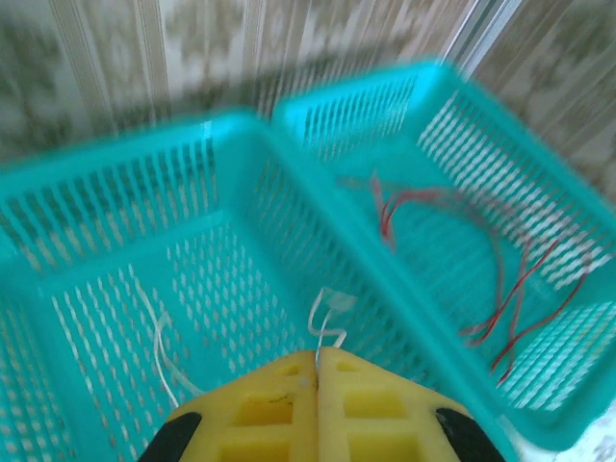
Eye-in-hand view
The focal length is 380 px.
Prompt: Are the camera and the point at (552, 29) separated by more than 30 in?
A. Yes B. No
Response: B.

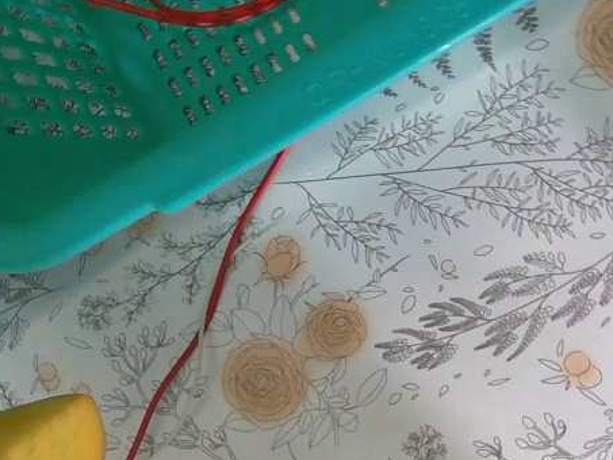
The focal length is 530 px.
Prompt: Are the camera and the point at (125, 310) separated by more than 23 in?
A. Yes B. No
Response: B.

